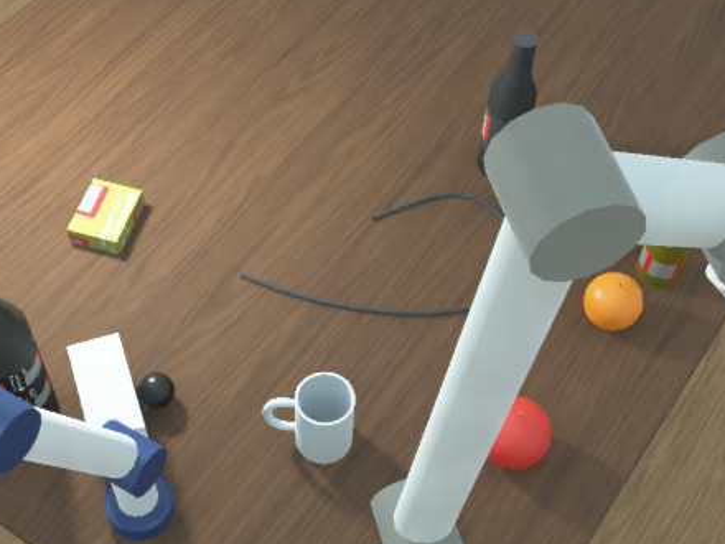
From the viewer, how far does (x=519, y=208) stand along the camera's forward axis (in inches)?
26.70

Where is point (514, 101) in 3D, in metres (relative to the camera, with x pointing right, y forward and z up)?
(0.190, 1.457, 0.212)

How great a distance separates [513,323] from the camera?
766 millimetres

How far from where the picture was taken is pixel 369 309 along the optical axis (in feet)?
4.737

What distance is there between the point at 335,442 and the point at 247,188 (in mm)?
419

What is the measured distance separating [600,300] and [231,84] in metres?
0.616

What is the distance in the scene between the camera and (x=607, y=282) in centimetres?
141.1

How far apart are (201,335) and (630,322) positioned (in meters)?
0.524

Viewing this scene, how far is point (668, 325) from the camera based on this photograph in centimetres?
145.6

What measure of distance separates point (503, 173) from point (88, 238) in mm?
890

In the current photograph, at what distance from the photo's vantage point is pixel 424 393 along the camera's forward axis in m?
1.387

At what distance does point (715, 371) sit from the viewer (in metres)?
2.305

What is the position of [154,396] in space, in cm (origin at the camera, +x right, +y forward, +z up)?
(-24.1, 132.9, -14.4)

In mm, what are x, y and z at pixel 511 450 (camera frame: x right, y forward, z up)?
(166, 1282, -199)

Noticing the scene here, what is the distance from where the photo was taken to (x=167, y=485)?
1.268 metres

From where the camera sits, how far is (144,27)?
1716 mm
